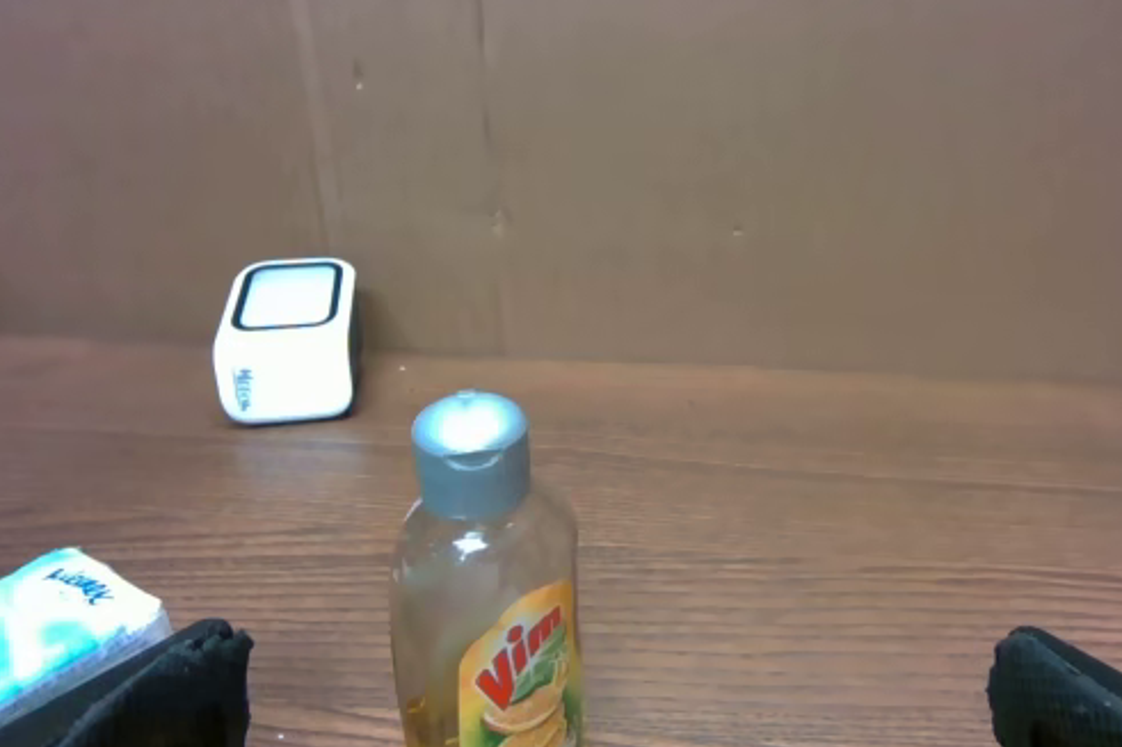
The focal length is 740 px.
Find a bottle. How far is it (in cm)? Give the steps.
Location: (485, 608)
Endpoints: (392, 604), (574, 594)
Size in the image = sqrt((574 - 392)**2 + (604 - 594)**2) = 182 px
True size ~ 5.3 cm
Distance = focal length * true size / size in the image = 740 * 5.3 / 182 = 21.5 cm
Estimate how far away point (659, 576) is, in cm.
38.7
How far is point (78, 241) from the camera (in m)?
0.647
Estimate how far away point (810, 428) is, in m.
0.534
